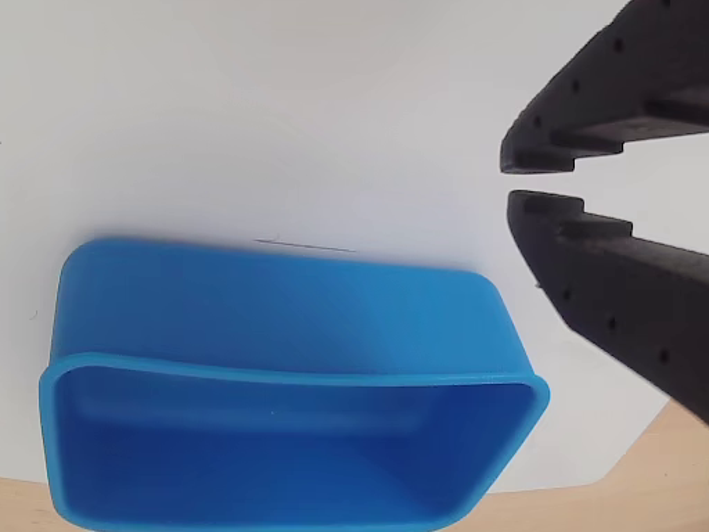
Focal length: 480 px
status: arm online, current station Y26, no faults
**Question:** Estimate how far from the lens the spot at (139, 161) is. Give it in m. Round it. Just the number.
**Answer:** 0.22

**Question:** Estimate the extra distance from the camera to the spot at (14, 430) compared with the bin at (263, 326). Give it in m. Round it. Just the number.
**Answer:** 0.08

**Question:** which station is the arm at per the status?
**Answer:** The arm is at station Y26.

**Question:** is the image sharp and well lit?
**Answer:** Fairly bright, slightly soft

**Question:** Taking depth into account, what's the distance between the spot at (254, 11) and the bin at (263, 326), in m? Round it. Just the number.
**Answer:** 0.13

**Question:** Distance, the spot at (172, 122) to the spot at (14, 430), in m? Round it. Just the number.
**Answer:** 0.23

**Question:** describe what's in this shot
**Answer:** An empty blue plastic bin sits on a white surface with a wood-toned area at the edges, and dark gripper jaws reach in from the right.

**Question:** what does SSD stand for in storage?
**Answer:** Solid-state drive

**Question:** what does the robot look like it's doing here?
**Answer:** Probably placing into or picking from a container

